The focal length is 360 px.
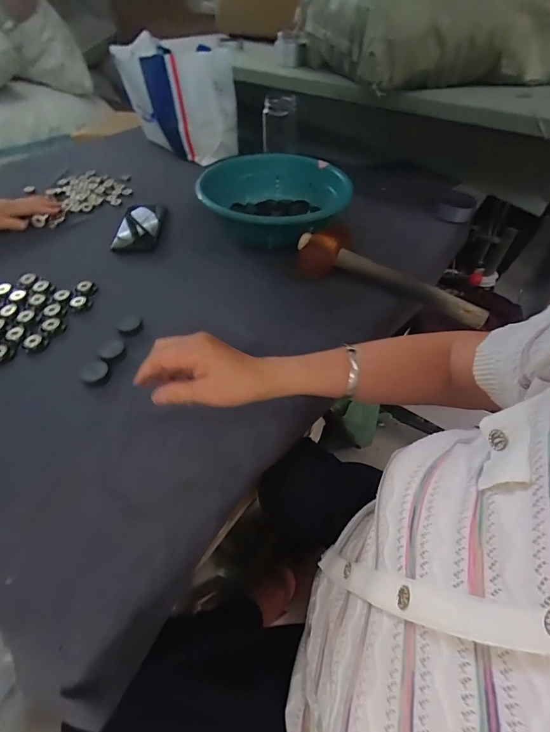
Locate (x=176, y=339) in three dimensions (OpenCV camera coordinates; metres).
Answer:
(-0.093, -0.026, 0.343)

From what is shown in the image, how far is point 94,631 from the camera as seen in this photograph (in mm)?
291

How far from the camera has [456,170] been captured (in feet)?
2.622

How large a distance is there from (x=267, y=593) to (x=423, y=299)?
0.587 metres

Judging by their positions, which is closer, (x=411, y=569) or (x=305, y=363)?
(x=411, y=569)

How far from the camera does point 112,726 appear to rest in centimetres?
29.7

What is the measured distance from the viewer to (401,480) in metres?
0.261

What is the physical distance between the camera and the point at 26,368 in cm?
46.9

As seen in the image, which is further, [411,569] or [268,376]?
[268,376]

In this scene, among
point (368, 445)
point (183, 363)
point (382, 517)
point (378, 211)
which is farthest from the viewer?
point (368, 445)

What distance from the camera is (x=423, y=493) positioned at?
24.1 cm

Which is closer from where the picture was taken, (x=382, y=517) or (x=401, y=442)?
(x=382, y=517)

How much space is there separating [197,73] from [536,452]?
3.244 ft

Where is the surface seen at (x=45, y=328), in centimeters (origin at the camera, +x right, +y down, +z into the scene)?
(-31.8, -5.1, 50.2)

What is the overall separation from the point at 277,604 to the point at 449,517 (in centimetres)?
58.0

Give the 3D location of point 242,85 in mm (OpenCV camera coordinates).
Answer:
(-79, -692, 894)

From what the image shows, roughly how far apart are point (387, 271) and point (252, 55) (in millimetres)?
789

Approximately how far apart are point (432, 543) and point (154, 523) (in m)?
0.250

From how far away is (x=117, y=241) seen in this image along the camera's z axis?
25.29 inches

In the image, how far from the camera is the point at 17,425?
0.417 m

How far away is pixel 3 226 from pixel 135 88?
495 mm

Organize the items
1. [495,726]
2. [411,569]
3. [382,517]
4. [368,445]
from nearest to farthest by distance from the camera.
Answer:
[495,726]
[411,569]
[382,517]
[368,445]

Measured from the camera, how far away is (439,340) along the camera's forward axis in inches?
14.96
